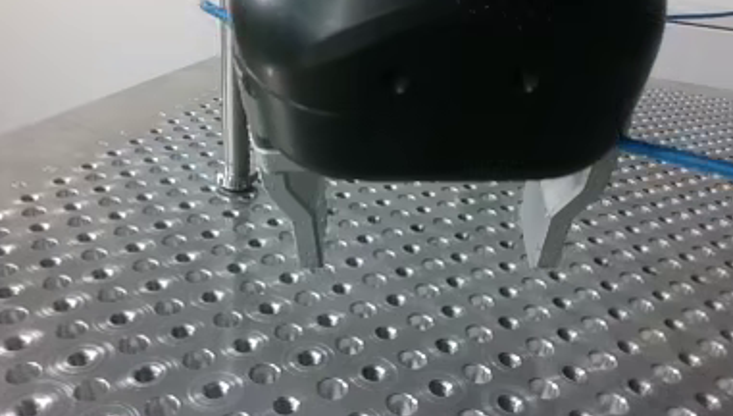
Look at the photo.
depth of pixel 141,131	33.7 centimetres.
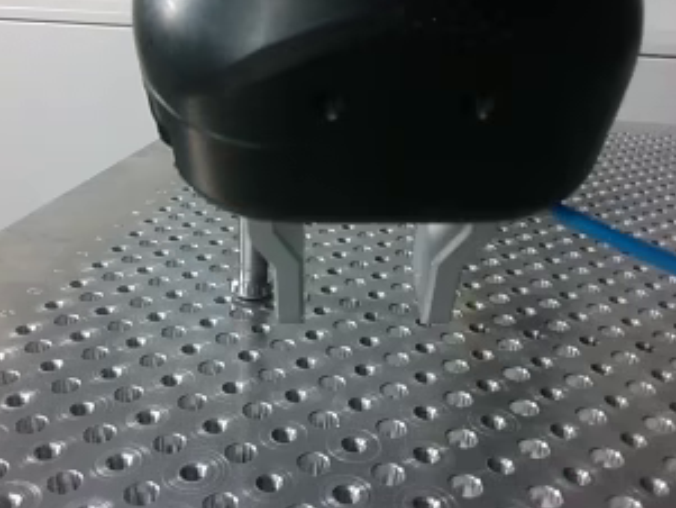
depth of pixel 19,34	119.2 centimetres.
